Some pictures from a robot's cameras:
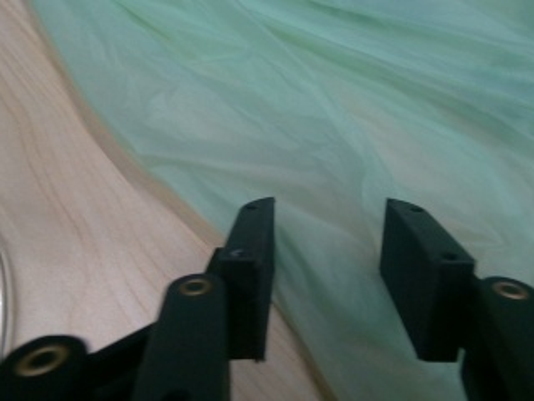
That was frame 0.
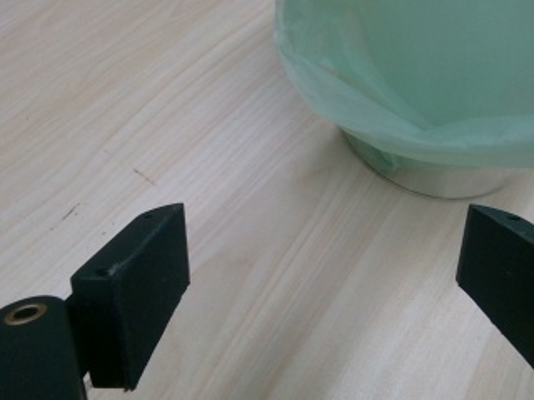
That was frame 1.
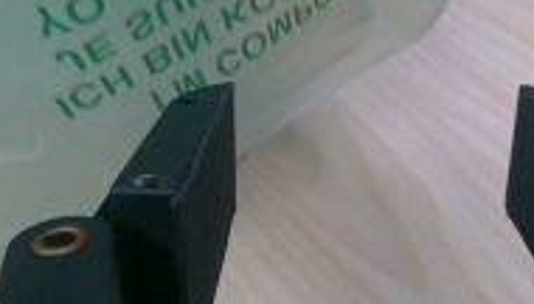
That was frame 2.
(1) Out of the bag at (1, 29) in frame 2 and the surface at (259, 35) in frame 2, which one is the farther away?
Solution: The surface at (259, 35) in frame 2 lies farther out.
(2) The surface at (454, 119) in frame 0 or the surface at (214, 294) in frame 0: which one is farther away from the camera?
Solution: the surface at (454, 119) in frame 0
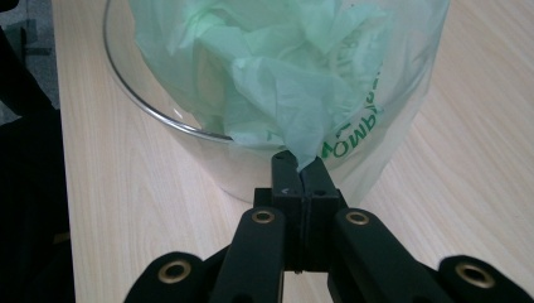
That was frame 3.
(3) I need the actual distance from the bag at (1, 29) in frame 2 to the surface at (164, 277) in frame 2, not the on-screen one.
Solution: I'd say 9.7 cm.
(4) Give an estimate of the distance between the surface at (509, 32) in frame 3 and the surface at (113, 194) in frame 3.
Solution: The distance is about 49.0 cm.
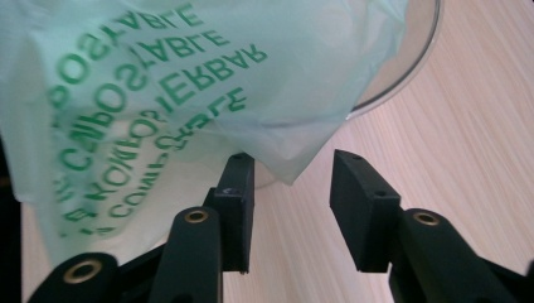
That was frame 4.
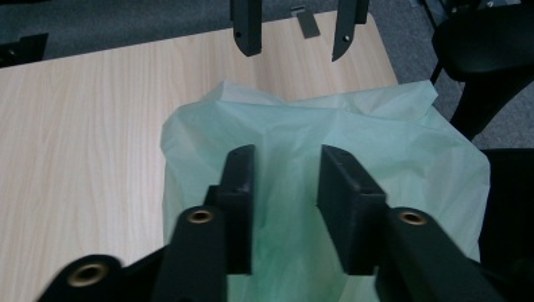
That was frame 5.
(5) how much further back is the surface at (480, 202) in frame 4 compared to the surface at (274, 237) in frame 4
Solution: Something like 3.7 cm.
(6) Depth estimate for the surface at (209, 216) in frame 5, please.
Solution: Roughly 6.9 cm from the viewpoint.
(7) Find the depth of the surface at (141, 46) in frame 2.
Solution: Looks like 16.1 cm.
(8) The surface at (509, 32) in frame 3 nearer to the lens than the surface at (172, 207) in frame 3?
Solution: no
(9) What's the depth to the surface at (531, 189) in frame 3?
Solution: The depth is 26.0 cm.
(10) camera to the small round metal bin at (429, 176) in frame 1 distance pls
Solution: Approximately 23.6 cm.
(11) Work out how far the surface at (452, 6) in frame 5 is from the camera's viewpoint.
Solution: Looks like 118.8 cm.
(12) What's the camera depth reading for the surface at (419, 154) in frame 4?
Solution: I'd estimate 27.0 cm.
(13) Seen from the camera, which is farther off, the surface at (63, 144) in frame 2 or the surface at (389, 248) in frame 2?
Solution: The surface at (389, 248) in frame 2 is further.
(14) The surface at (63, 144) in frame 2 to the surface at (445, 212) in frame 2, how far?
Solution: About 14.2 cm.
